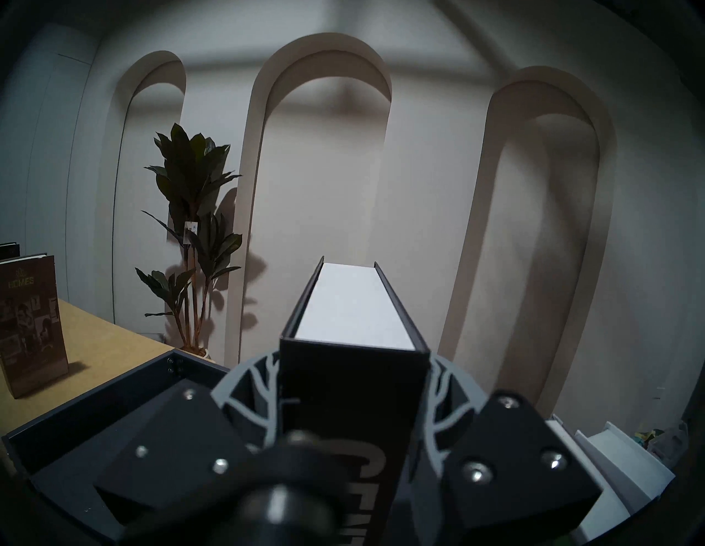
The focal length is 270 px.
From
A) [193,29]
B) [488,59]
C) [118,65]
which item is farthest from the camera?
[118,65]

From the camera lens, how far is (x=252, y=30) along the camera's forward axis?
1342 millimetres

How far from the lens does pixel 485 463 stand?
5.6 centimetres

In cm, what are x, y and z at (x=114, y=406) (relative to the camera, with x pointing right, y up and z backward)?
(-35.4, -20.1, -33.6)

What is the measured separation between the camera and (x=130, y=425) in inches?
13.29

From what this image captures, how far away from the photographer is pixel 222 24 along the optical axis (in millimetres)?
1358

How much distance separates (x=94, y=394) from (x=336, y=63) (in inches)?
74.33

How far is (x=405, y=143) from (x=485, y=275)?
87.3cm

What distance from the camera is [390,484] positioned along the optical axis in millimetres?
104

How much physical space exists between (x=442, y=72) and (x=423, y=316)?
4.210 ft

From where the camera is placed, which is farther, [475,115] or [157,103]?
[157,103]

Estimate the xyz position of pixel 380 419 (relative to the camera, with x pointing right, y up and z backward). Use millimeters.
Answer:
(12, -54, -96)

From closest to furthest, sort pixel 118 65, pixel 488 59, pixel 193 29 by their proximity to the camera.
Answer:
pixel 488 59
pixel 193 29
pixel 118 65

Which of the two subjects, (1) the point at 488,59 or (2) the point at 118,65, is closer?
(1) the point at 488,59

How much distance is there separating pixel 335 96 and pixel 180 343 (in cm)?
189.3

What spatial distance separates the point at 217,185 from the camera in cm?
134.8

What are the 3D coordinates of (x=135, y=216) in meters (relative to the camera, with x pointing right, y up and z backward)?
(-1.647, 0.444, -1.865)

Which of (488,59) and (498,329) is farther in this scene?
(498,329)

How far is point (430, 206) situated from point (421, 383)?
137.3 cm

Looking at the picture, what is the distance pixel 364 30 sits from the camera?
1.257 metres

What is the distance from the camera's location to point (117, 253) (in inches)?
76.75

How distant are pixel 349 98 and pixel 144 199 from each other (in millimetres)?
1647

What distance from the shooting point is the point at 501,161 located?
142.7cm
